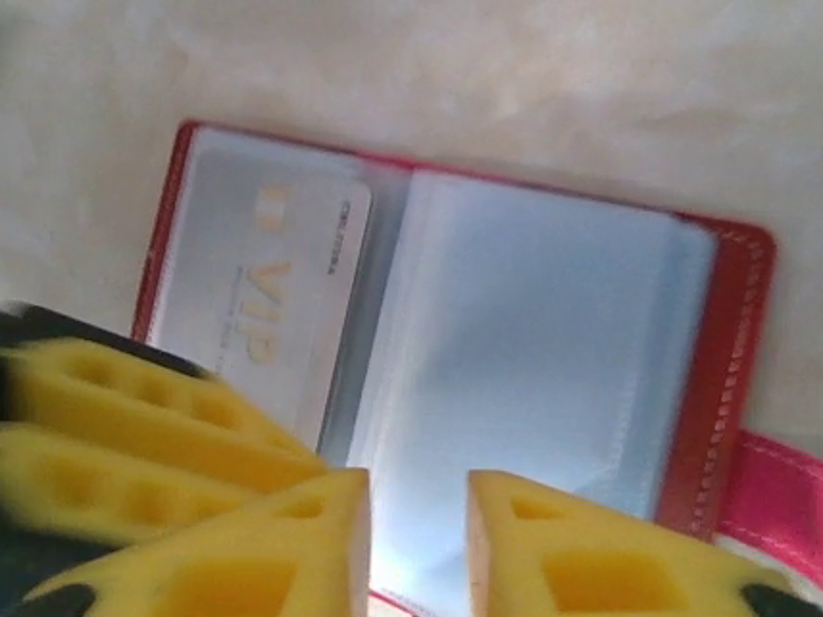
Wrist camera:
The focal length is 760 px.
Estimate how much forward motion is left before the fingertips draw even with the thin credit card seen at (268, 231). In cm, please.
10.8cm

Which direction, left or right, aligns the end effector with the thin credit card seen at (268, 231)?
left

